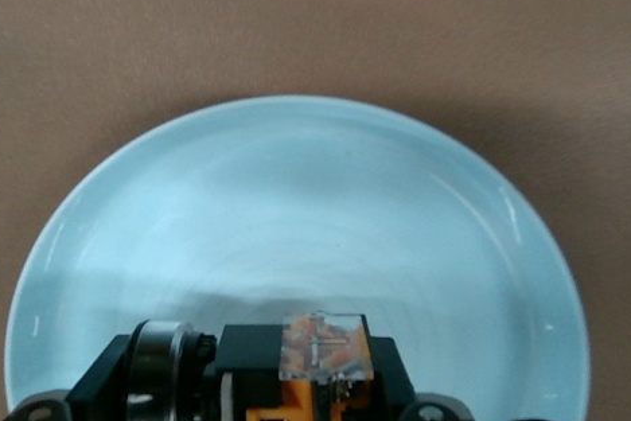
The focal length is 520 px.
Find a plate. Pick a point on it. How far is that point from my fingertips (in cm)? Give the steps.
Where the fingertips would meet: pixel (252, 376), depth ≈ 16.4 cm
Plate: pixel (258, 210), depth ≈ 17.3 cm
Ahead = object depth − fingertip depth = 17.3 − 16.4 = 0.9 cm
Right of the fingertips ≈ 0.2 cm
Down from the fingertips ≈ -5.2 cm
Straight-line distance = √(ahead² + right² + down²) = √(0.9² + 0.2² + (-5.2)²) = 5.3 cm
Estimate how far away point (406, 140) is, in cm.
16.2
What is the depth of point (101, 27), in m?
0.171
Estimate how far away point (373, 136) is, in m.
0.164
